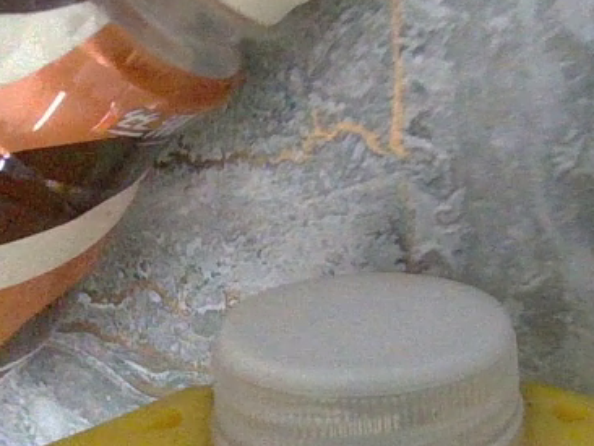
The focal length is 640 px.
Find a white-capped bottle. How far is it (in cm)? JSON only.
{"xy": [364, 415], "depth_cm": 6.8}
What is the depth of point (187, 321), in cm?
12.9
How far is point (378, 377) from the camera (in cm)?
6.9
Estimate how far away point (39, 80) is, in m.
0.077
